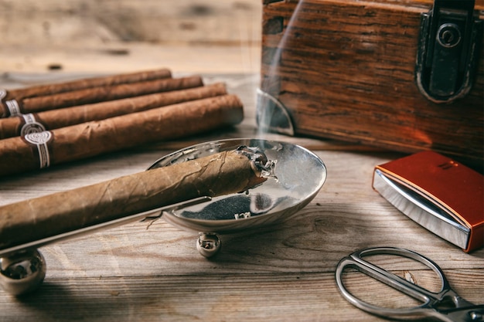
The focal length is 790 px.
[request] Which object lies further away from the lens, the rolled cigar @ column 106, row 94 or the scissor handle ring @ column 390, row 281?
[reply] the rolled cigar
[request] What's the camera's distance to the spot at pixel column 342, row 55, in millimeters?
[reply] roughly 390 millimeters
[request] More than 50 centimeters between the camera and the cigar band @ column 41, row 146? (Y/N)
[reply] N
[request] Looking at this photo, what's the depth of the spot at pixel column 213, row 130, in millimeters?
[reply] roughly 433 millimeters
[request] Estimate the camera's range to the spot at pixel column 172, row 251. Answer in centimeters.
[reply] roughly 33.2 centimeters
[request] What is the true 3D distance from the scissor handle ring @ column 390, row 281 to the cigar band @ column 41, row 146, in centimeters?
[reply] roughly 17.7 centimeters
